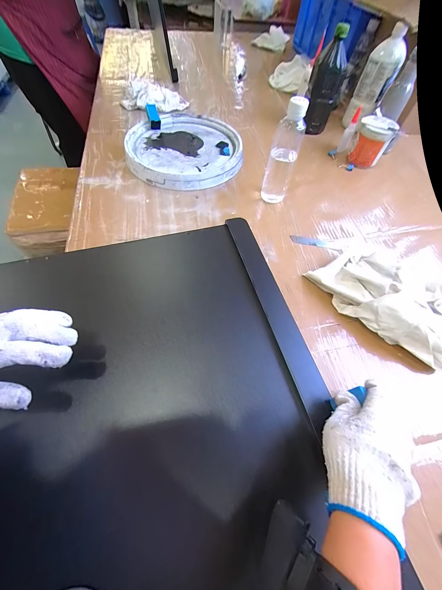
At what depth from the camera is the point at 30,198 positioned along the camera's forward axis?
73.3 cm

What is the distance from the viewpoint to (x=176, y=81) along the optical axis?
0.842 m

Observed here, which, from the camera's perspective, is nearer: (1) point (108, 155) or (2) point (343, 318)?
(2) point (343, 318)

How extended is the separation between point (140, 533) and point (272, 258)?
1.430ft

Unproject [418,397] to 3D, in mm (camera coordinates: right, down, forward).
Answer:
(305, 158, 359)

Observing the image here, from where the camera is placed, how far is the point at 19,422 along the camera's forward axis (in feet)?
0.958

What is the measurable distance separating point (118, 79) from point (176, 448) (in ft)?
3.960

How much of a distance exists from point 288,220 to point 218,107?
0.536 m

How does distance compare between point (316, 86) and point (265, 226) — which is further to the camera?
point (316, 86)

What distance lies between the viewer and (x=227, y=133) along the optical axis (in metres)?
0.652

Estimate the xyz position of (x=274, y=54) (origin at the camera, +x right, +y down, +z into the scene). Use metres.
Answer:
(0.267, -1.212, 1.169)

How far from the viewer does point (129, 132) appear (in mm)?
593

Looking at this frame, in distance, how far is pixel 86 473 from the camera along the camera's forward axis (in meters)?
0.277

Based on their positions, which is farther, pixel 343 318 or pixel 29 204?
pixel 29 204

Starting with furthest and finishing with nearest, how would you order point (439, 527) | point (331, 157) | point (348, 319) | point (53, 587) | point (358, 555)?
point (331, 157) → point (348, 319) → point (439, 527) → point (53, 587) → point (358, 555)

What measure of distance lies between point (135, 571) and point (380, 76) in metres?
1.090

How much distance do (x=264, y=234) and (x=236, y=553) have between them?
1.544ft

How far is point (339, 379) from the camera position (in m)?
0.349

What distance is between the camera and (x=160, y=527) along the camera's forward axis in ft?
0.839

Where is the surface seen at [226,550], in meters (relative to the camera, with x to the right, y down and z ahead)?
(0.005, 0.265, 0.241)

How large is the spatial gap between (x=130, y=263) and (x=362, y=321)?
0.431m

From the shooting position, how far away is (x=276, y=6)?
1.292 metres

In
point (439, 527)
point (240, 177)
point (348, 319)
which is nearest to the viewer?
point (439, 527)
